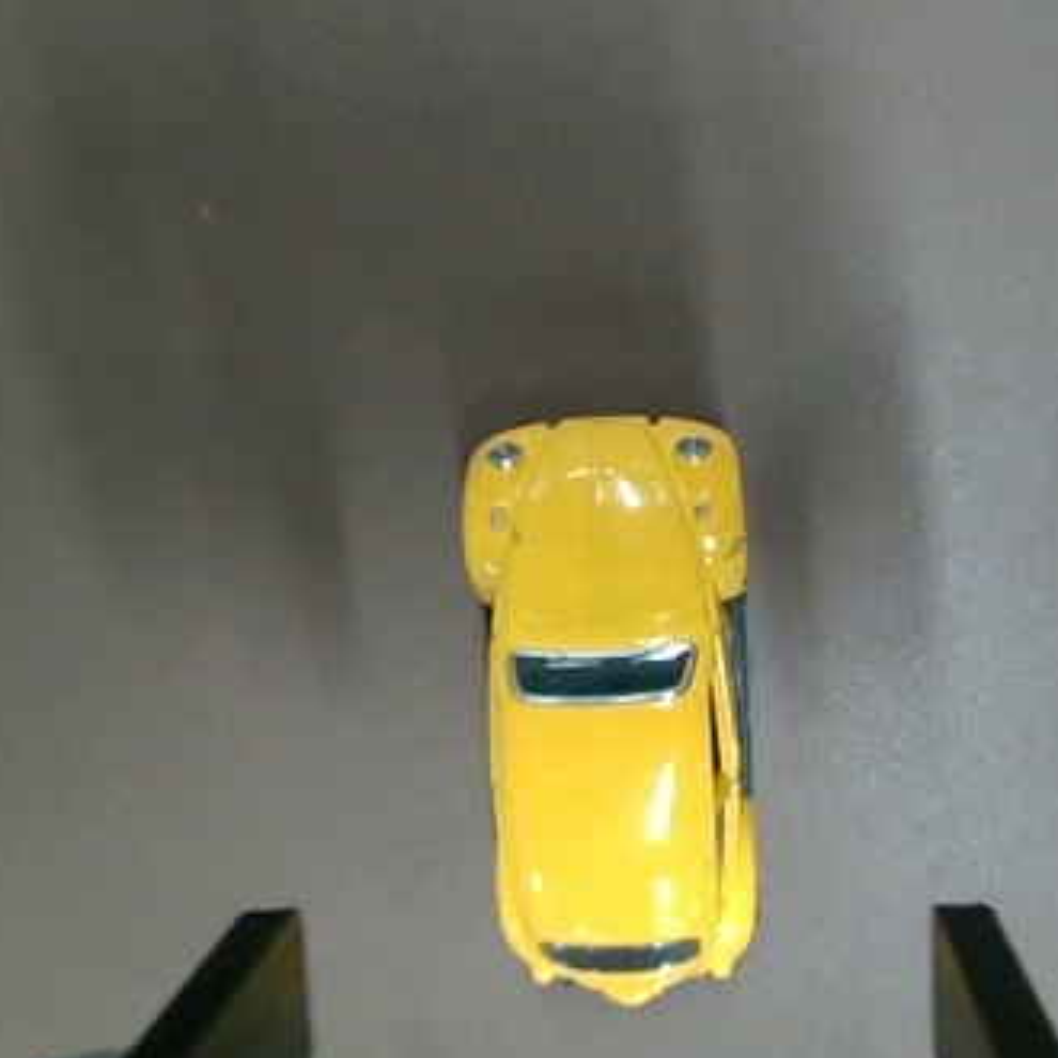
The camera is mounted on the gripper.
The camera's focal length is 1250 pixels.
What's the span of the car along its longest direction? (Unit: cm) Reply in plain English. Taking its longest dimension, the car measures about 9.3 cm.
